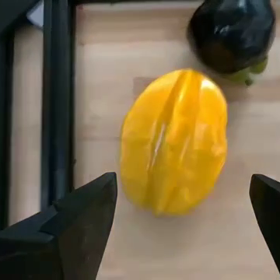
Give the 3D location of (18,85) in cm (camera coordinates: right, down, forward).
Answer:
(-10.3, -4.6, 22.5)

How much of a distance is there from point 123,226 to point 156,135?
3.55 inches

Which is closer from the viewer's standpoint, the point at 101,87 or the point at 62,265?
the point at 62,265

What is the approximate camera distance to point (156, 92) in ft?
0.562

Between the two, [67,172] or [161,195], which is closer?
[161,195]

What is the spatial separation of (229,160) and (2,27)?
21.9 centimetres

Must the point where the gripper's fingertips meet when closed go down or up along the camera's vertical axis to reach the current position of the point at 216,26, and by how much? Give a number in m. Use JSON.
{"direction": "up", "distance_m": 0.101}

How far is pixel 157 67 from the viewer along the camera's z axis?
0.722ft

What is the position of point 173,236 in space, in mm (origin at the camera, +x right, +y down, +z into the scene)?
(28, 79, 204)

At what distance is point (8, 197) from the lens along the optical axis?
214 millimetres

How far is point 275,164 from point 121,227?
13.9cm

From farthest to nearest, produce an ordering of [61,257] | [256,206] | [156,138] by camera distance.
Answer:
[156,138] > [256,206] > [61,257]

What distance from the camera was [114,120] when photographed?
0.716 ft

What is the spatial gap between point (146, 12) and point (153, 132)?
12.6cm

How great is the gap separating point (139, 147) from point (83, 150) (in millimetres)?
68

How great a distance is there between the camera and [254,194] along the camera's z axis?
0.322ft

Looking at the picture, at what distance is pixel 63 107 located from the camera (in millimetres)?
211

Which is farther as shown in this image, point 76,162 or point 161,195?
point 76,162

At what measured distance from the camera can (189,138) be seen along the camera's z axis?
16.3 centimetres

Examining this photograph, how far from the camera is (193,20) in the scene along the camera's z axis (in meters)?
0.193

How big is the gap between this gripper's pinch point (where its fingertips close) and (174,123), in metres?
0.062

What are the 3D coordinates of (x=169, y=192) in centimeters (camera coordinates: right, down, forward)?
(2.0, 3.5, 16.5)

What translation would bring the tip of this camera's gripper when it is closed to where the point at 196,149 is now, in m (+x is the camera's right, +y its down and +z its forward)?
(0.016, -0.014, 0.056)

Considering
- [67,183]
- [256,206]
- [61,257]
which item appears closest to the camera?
[61,257]

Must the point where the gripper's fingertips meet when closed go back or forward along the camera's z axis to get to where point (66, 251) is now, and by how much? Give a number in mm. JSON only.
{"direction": "back", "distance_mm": 42}

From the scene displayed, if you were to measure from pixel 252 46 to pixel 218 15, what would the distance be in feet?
0.109

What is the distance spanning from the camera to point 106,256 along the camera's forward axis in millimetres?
207
